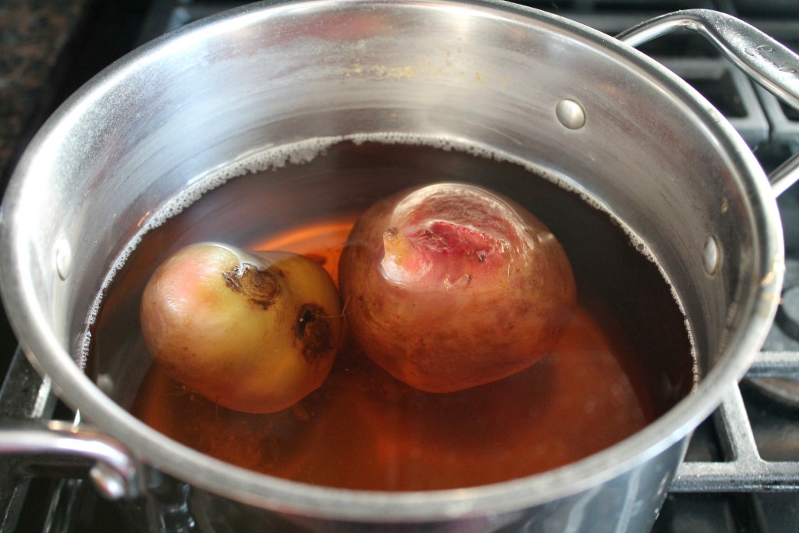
(1) For a two-finger grasp, how wide is the red beet at [454, 287], in centimeters?
Solution: 8.0
(2) What's the distance to the red beet at [454, 287] from the camera position, in centimeters?
Solution: 36.3
